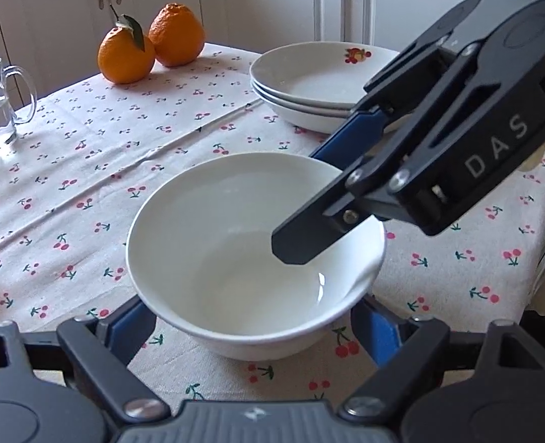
[request] Is the camera more than 0.07 meters away from the spot at pixel [200, 365]? (yes/no)
[reply] Yes
[request] Which is farther from the spot the photo was taken from, the spot at pixel [457, 355] or the spot at pixel [259, 136]?
[reply] The spot at pixel [259, 136]
[request] Roughly how much farther back than the spot at pixel [241, 376] is the spot at pixel [70, 131]?
[reply] 0.193 meters
[request] Guess how far the spot at pixel [486, 172] is from the lens.
[reply] 0.085 meters
[request] Taking depth into account, what's the distance between the spot at pixel [61, 56] and the spot at pixel [486, 172]?
[reply] 1.249 meters
[request] How far away does the spot at pixel [61, 56] sit from the point where this was shot?
[reply] 0.970 meters
[request] Distance between the spot at pixel [457, 355] and the spot at pixel [200, 365] please
[reply] 0.121 meters
